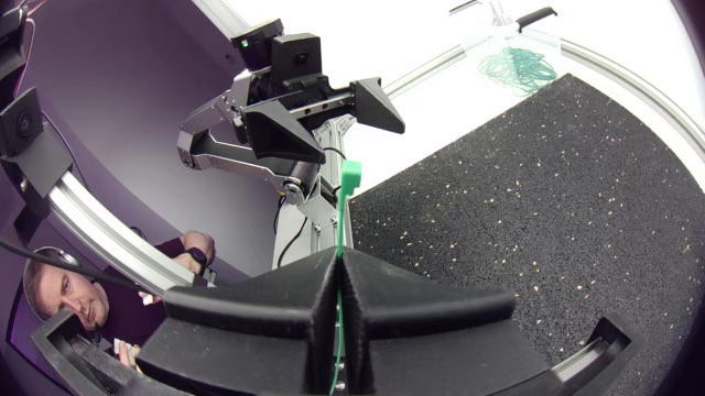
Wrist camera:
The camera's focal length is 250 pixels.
**Question:** Which sits further from the lens, the point at x=247, y=79 or the point at x=415, y=312?
**Answer:** The point at x=247, y=79.

**Question:** Is the point at x=491, y=251 further away from the camera than the point at x=534, y=307? Yes or no?
**Answer:** Yes.

**Question:** How far is it from the point at x=415, y=312 over to the point at x=464, y=230 (centimetres)?
**Answer:** 32.9 centimeters.

**Question:** What's the depth of the point at x=464, y=230 in this frame (centimetres)?
**Answer:** 32.2 centimeters.

**Question:** What's the depth to the point at x=151, y=256 (centimetres)?
**Answer:** 15.6 centimeters.

**Question:** Give me the range from the camera to the point at x=149, y=194. Use centimetres.
**Answer:** 113.5 centimeters.

**Question:** Give me the direct distance from the point at x=247, y=79 to the point at x=534, y=307. Use centimetres.
**Answer:** 43.7 centimeters.

